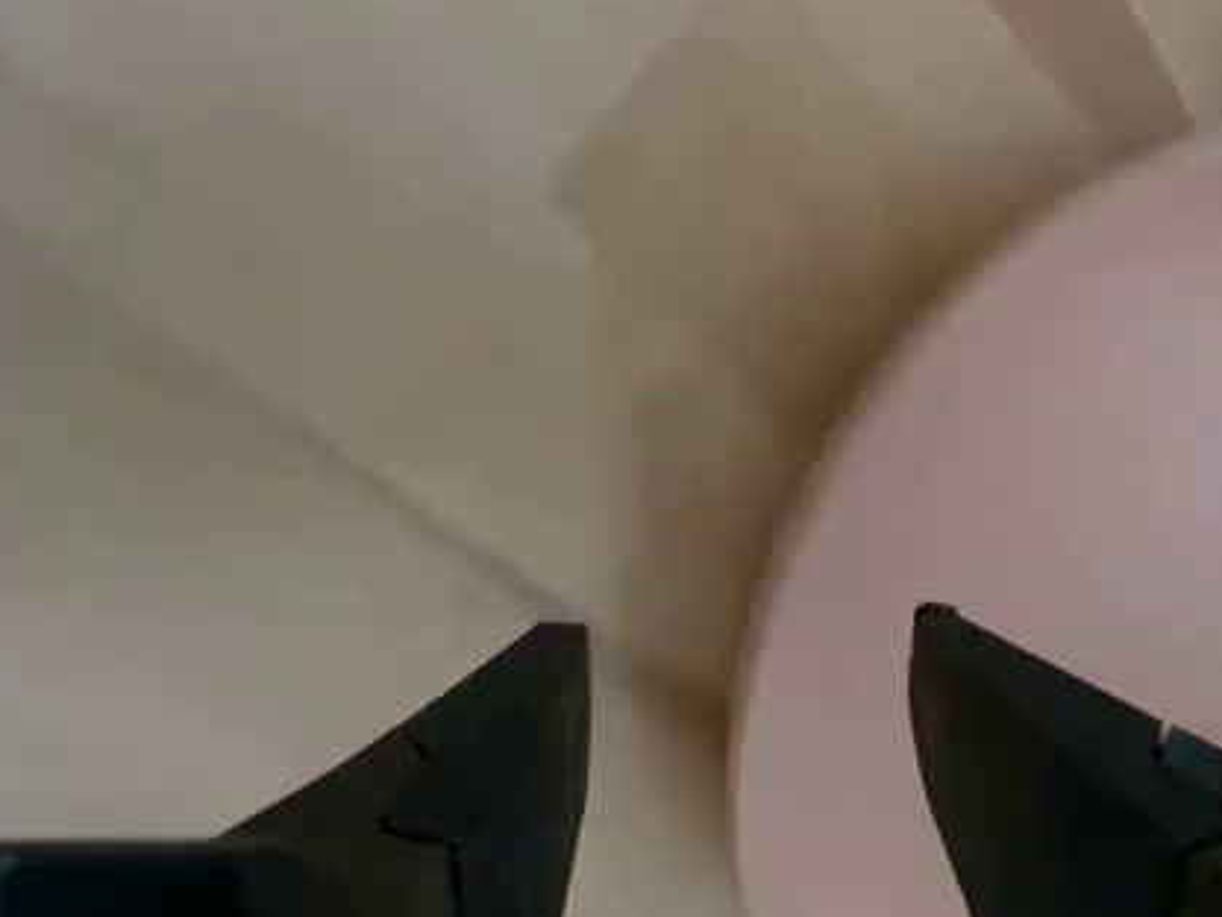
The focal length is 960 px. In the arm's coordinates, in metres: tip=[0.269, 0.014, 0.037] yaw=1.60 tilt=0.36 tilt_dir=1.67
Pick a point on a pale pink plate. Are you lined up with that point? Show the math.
Pale pink plate: pixel (1179, 459)
Where the gripper would land: (632, 500)
Offset right in the picture ≈ 0.115 m
Offset up in the picture ≈ -0.005 m, ignoring height (the point only appears above the landing spot because of the viewpoint)
Picture right, in the arm's axes = (cos(yaw), sin(yaw)) = (cos(1.60), sin(1.60)) = (-0.029, 1.000)
Picture up, in the arm's axes = (-sin(yaw), cos(yaw)) = (-1.000, -0.029)
Move = offset right · picture right + offset up · picture up = 0.115 · (-0.029, 1.000) + (-0.005) · (-1.000, -0.029) = (0.002, 0.115) m
Target = tip + move = (0.269, 0.014) + (0.002, 0.115) = (0.271, 0.129) m
Length of the move = √(0.002² + 0.115²) = 0.115 m
Lined up (within 0.02 m)? 0.115 ≥ 0.02, so no
